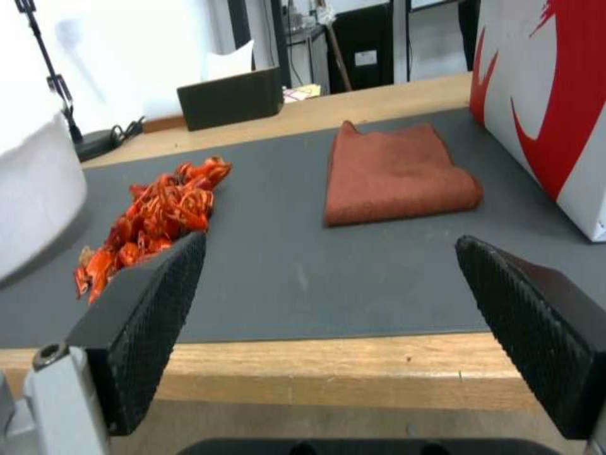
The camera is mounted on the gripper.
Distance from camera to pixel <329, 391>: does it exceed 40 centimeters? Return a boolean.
False
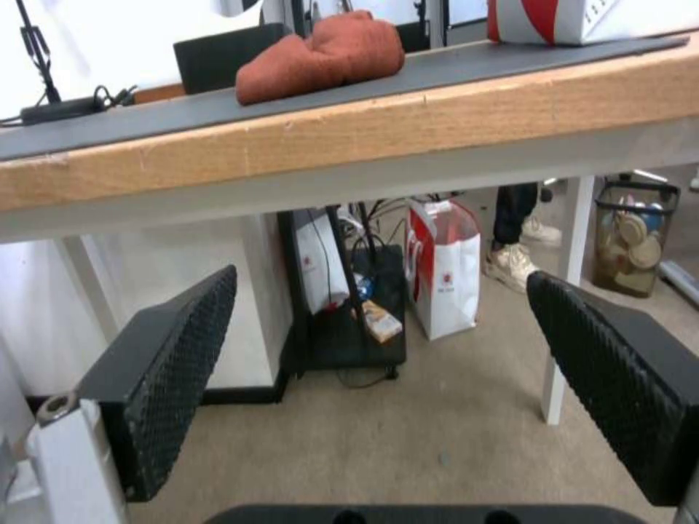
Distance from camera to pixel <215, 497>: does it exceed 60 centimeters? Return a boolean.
True
